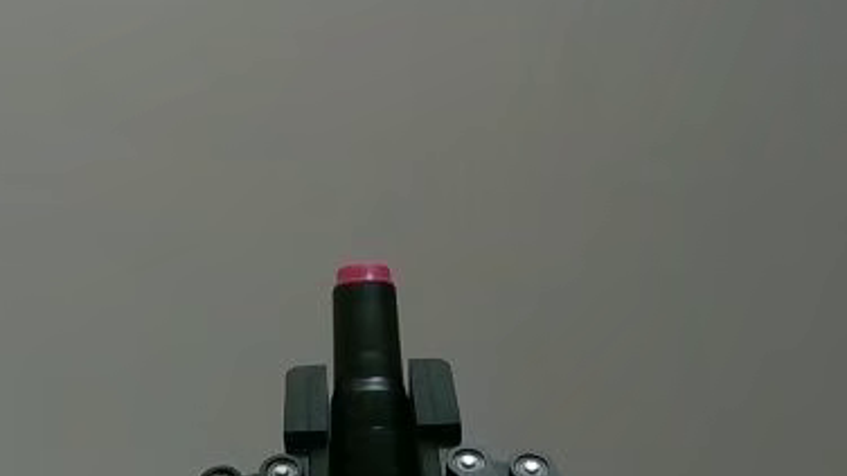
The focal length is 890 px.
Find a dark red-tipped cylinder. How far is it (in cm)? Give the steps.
Position in the image: (375, 434)
Edge pixels: (331, 418), (410, 414)
Span in pixels = √((410 − 331)² + (418 − 414)²) = 79 px
Real span ≈ 1.3 cm
Distance from the camera = focal length × real span / span in pixels = 890 × 1.3 / 79 = 14.6 cm
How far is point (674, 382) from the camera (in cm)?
33.5
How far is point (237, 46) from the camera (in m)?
0.389
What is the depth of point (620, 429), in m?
0.339
